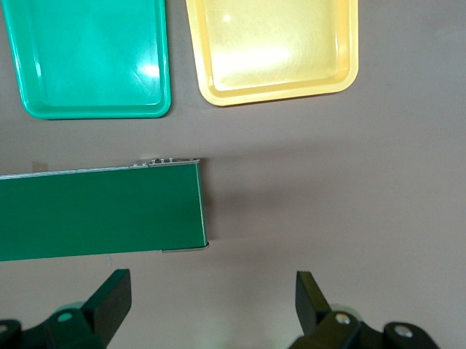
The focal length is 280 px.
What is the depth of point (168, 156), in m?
0.523
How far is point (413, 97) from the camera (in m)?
0.499
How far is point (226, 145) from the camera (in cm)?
51.8
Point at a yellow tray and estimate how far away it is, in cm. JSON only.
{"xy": [263, 50], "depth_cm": 47.7}
